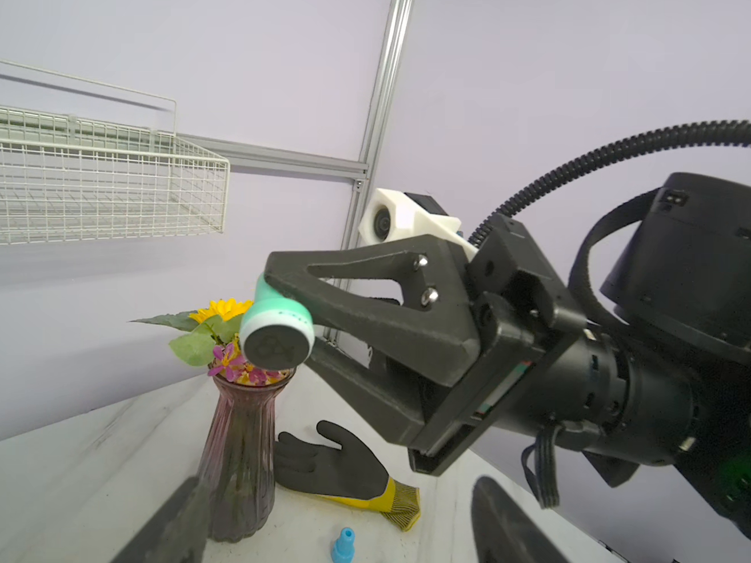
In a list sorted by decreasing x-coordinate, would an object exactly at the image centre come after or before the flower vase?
before
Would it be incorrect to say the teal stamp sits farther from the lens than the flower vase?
yes
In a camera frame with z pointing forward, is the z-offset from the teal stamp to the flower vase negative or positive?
positive
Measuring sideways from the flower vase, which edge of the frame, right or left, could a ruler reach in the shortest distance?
left
